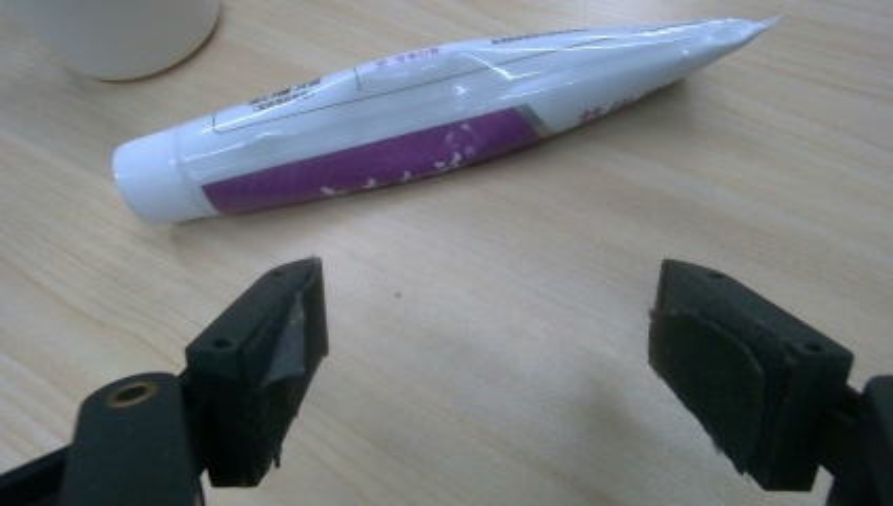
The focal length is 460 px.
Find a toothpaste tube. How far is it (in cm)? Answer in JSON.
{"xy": [434, 108], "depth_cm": 13.8}
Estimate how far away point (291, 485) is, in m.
0.12
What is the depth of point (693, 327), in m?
0.08
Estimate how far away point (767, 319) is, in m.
0.07
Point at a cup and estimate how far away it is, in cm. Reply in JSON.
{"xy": [116, 39], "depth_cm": 16.6}
